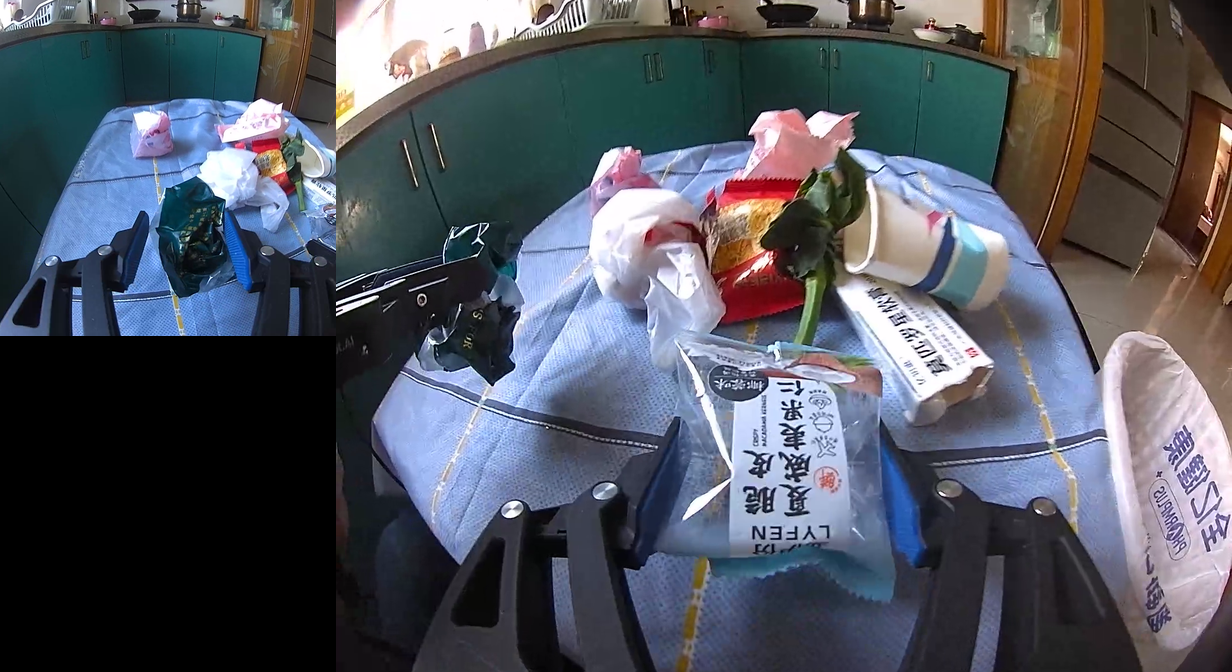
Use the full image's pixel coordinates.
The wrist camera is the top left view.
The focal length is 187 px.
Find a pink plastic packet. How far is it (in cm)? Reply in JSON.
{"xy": [151, 137], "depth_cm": 27.1}
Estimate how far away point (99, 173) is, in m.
0.26
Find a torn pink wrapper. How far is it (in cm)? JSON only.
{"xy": [257, 122], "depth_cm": 25.0}
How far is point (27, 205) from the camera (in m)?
0.42
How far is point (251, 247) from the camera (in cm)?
7.8
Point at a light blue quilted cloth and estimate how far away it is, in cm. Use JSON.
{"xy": [108, 168], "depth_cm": 27.4}
